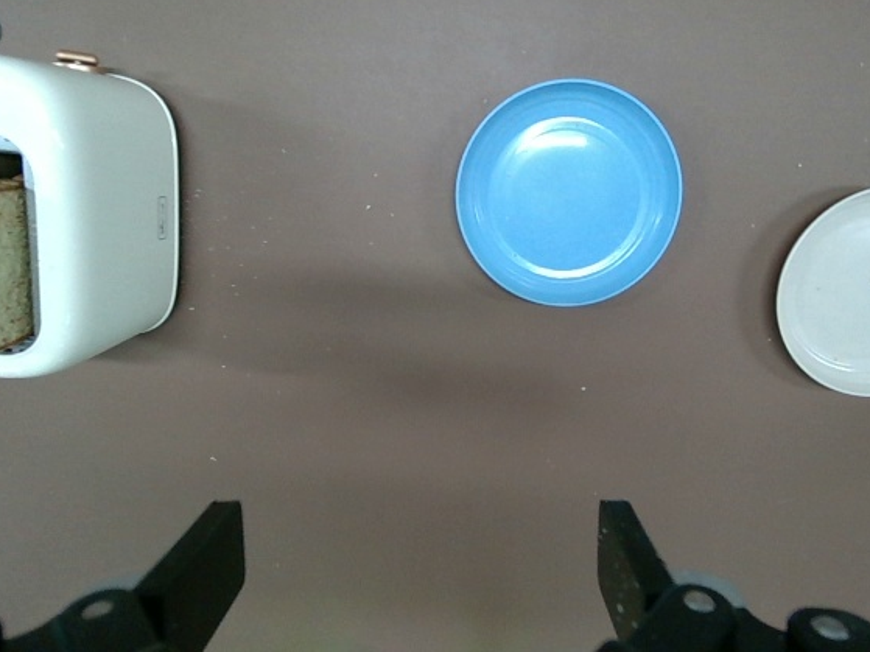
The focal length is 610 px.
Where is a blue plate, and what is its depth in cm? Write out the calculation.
Position in the image: (568, 184)
Endpoints: (568, 80), (568, 305)
Span in the image = 305 - 80 = 225 px
True span: about 19.9 cm
Depth = focal length * true span / span in the image = 610 * 19.9 / 225 = 54.0 cm
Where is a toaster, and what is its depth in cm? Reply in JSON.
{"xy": [87, 134], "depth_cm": 41.3}
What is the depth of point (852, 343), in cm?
57.2
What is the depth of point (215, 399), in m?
0.599
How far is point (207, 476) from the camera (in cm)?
61.7
